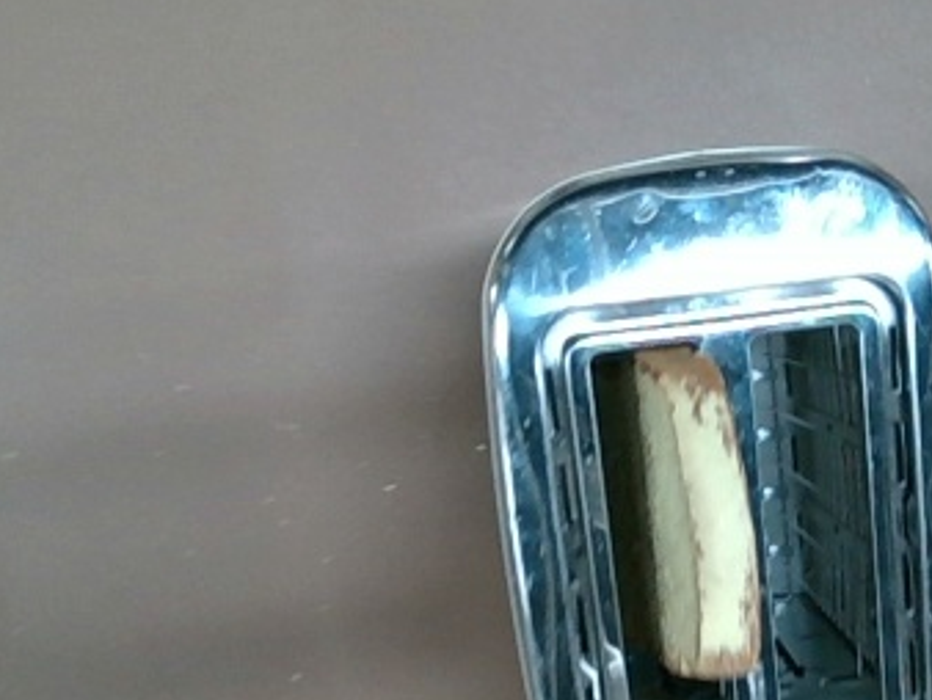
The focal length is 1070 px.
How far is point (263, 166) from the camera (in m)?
0.489
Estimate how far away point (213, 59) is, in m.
0.478
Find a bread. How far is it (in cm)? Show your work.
Position in the image: (696, 516)
Endpoints: (683, 348), (711, 678)
Span in pixels = sqrt((711 - 683)**2 + (678 - 348)**2) = 331 px
Real span ~ 10.3 cm
Distance from the camera = focal length * real span / span in pixels = 1070 * 10.3 / 331 = 33.3 cm
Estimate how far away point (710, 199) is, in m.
0.334
